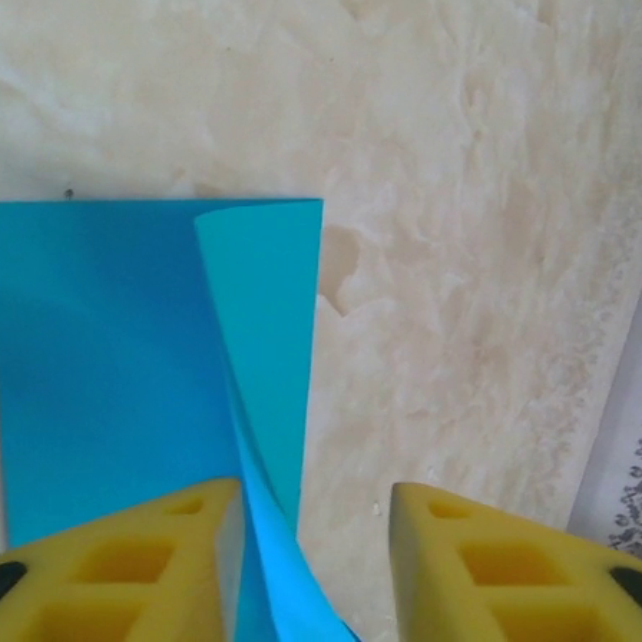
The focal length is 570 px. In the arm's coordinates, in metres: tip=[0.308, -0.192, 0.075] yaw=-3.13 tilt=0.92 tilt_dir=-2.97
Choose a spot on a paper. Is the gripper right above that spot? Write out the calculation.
Paper: pixel (152, 380)
Going straight down, the gripper lands at: (109, 398)
Gap right in the picture ≈ 0.012 m
Gap up in the picture ≈ 0.001 m
Picture right, in the arm's axes = (cos(yaw), sin(yaw)) = (cos(-3.13), sin(-3.13)) = (-1.000, -0.012)
Picture up, in the arm's axes = (-sin(yaw), cos(yaw)) = (0.012, -1.000)
Move = gap right × picture right + gap up × picture up = 0.012 × (-1.000, -0.012) + 0.001 × (0.012, -1.000) = (-0.012, -0.001) m
Target = tip + move = (0.308, -0.192) + (-0.012, -0.001) = (0.296, -0.193) m
Length of the move = √((-0.012)² + (-0.001)²) = 0.012 m
Lined up (within 0.02 m)? 0.012 < 0.02, so yes
